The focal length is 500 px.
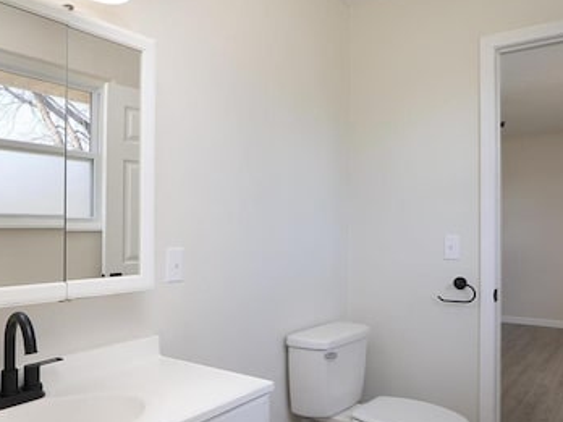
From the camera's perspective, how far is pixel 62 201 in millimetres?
1400

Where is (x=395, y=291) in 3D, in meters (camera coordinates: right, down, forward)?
(0.58, 0.41, 2.49)

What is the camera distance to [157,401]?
3.91 ft

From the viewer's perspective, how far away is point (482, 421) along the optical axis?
85.1 inches

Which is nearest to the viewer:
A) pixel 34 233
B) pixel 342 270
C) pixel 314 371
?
pixel 34 233

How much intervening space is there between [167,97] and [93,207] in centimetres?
50

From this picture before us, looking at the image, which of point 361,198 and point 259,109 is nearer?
point 259,109

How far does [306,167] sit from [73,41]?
1.19 metres

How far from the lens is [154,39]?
1.71 meters

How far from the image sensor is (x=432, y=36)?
2.46 meters

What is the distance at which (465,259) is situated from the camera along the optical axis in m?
2.28

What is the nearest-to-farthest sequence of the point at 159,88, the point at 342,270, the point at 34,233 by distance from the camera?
1. the point at 34,233
2. the point at 159,88
3. the point at 342,270

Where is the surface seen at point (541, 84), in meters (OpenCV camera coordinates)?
(2.14, -1.03, 4.09)

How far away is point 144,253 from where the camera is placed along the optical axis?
60.8 inches

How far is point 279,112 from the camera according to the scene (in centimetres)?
224

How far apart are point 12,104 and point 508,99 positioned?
14.1 ft

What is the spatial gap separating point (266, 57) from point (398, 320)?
1.40 m

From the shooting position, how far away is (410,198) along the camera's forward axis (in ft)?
8.11

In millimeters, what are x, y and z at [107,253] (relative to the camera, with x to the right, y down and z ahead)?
(-499, 126, 1475)

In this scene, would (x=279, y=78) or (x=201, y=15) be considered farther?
(x=279, y=78)

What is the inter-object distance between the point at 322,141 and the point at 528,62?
1.98 m

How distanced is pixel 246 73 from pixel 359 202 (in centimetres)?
93
